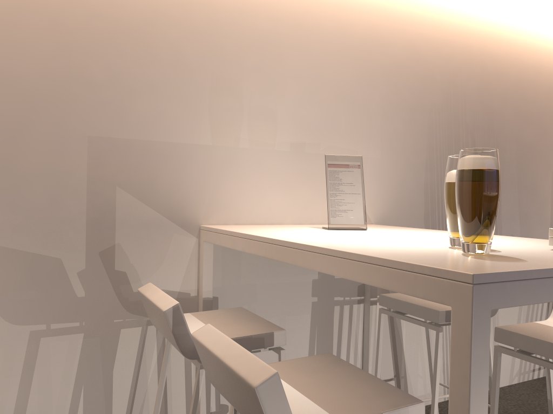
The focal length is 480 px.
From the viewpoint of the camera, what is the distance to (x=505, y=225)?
316 centimetres

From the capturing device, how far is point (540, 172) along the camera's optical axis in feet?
10.9

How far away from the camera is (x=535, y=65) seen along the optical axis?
10.7ft

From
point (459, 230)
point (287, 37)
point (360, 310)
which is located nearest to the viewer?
point (459, 230)

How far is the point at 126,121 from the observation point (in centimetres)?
202

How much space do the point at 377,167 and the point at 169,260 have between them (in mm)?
1246

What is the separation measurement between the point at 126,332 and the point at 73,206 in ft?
1.89

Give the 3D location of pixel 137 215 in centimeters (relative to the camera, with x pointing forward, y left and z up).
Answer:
(205, 60, -4)

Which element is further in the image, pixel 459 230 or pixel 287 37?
pixel 287 37

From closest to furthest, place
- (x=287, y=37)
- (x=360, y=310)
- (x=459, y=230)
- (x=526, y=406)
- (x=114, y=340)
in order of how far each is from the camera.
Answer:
1. (x=459, y=230)
2. (x=114, y=340)
3. (x=287, y=37)
4. (x=360, y=310)
5. (x=526, y=406)

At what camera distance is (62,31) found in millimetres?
1896

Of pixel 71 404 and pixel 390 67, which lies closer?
pixel 71 404

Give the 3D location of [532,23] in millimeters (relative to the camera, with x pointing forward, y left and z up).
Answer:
(3241, -1730, 1244)

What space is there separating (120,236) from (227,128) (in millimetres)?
688

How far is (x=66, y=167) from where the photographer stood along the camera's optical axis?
1.91 metres

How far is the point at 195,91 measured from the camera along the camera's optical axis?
2.15 m

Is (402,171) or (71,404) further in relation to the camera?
(402,171)

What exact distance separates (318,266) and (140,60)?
1.28 metres

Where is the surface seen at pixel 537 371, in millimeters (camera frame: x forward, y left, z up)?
(3361, -1832, -1154)

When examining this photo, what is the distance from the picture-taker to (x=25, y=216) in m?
1.85

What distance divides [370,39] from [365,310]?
1.48 metres

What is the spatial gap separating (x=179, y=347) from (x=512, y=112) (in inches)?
107

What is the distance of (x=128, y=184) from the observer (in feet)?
6.66
